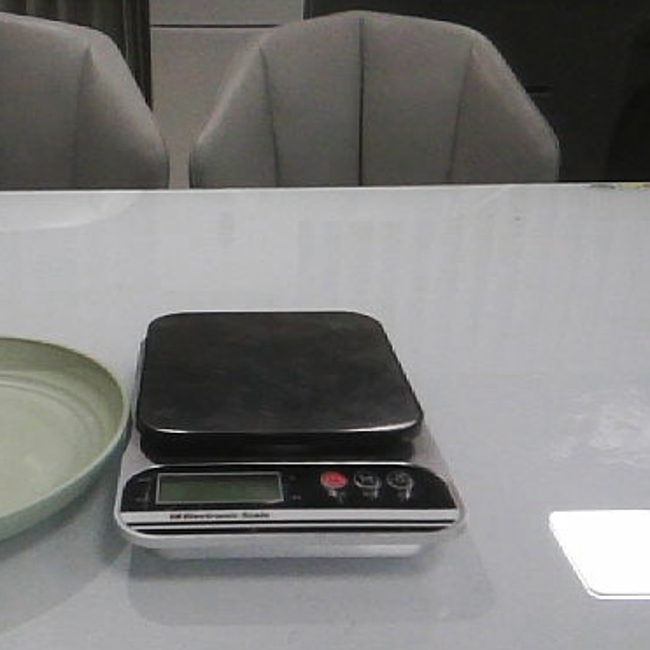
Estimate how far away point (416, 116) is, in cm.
119.7
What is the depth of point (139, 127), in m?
1.139
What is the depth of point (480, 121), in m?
1.150
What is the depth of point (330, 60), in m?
1.225
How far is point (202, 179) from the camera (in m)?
1.127
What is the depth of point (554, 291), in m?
0.676
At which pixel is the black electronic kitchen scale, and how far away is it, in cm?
(274, 433), 39.4 cm
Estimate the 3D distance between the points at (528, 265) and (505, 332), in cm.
15.9
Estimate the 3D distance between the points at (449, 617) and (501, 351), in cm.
27.0
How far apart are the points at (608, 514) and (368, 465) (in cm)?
11.7
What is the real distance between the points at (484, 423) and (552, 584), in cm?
13.8
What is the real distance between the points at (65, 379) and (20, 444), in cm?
5.7
